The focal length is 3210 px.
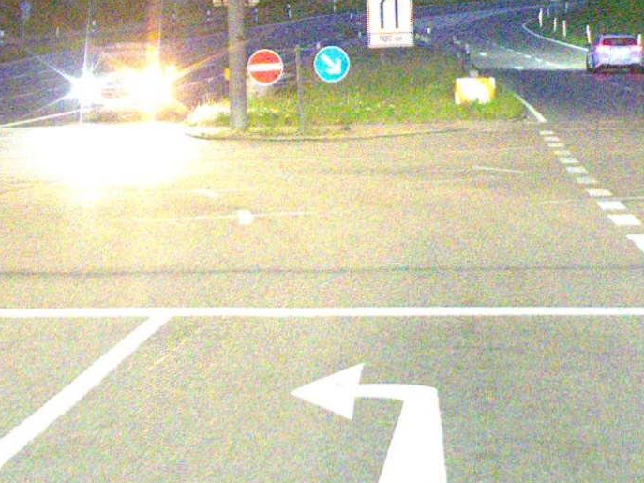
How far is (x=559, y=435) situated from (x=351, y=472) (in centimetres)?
158

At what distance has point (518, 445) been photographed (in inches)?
517

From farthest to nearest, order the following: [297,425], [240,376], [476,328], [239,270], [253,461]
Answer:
1. [239,270]
2. [476,328]
3. [240,376]
4. [297,425]
5. [253,461]

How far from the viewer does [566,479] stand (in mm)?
12092

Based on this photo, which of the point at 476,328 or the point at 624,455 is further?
the point at 476,328

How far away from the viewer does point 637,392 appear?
15176 millimetres

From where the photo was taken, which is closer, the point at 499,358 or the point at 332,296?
the point at 499,358

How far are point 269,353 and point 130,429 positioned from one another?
3551 millimetres

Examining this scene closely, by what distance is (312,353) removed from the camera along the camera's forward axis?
1732cm

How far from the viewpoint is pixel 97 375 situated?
637 inches

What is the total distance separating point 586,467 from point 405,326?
6478 mm

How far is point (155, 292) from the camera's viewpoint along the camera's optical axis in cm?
2157

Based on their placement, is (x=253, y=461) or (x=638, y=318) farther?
(x=638, y=318)

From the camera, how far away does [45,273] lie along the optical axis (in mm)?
23369

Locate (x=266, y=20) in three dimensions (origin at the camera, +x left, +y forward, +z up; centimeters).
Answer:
(98, 5713, 391)

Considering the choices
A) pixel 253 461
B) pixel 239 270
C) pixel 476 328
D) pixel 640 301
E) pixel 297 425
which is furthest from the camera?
pixel 239 270

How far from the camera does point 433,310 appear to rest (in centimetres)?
1974

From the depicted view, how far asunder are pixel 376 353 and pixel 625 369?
152 centimetres

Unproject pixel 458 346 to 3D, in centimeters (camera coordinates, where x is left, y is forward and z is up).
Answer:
(-75, 1748, -57)

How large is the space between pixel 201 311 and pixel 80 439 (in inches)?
254

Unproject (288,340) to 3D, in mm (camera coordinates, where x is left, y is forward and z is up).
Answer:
(187, 17919, -548)

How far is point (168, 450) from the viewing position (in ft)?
42.9

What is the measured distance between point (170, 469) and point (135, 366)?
13.7 ft
